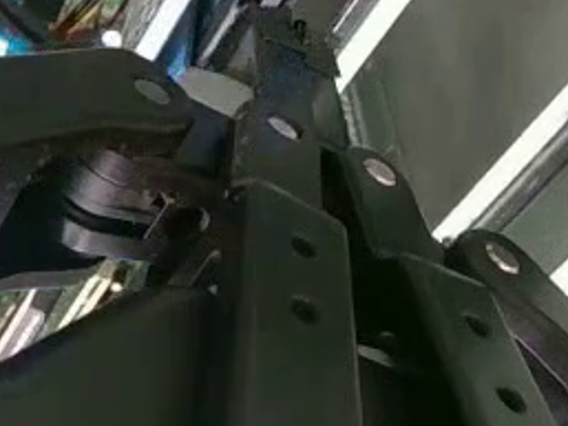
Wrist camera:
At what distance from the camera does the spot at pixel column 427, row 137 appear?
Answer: 11.0 inches.
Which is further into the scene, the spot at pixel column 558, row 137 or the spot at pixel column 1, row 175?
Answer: The spot at pixel column 558, row 137.
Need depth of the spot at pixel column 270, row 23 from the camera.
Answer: 6.2 inches.
